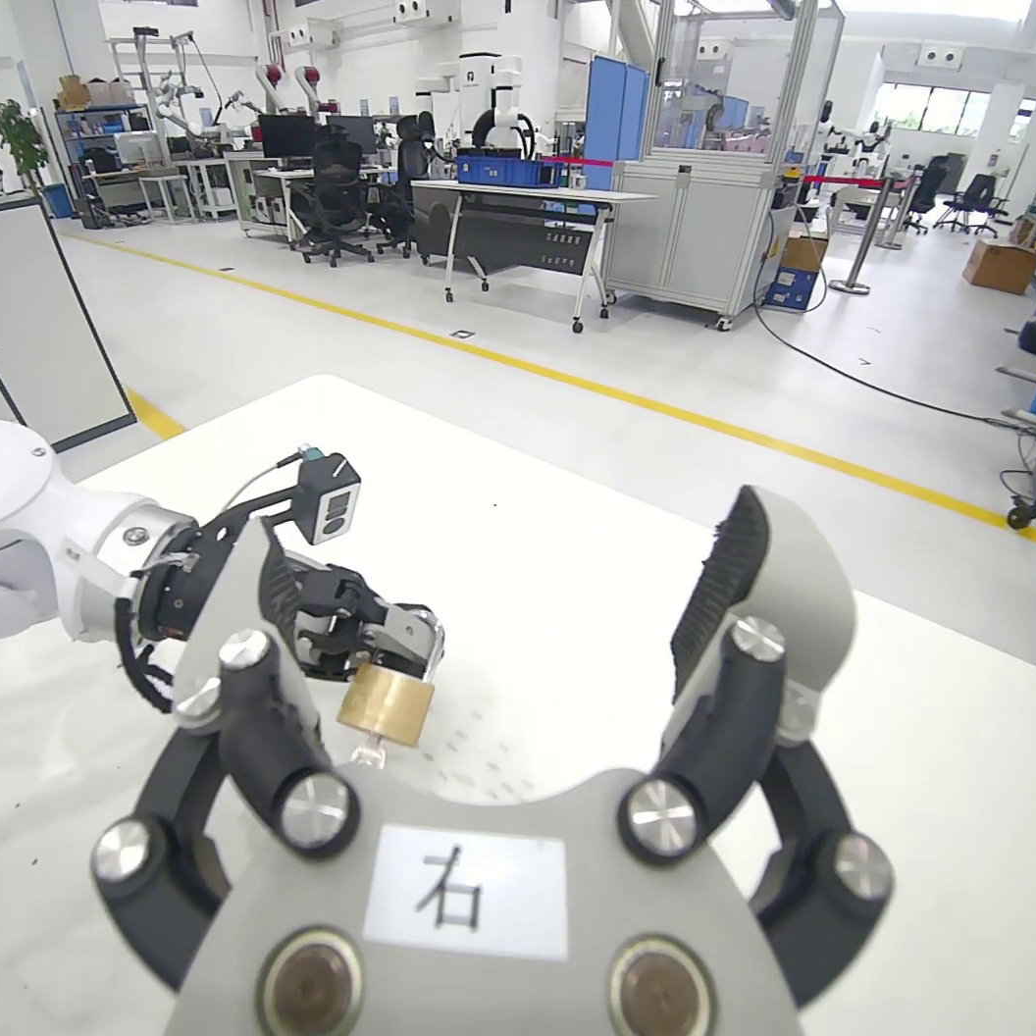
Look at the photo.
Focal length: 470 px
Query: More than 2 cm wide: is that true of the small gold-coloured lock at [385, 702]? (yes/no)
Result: yes
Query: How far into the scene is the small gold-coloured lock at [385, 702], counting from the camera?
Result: 23.8 cm
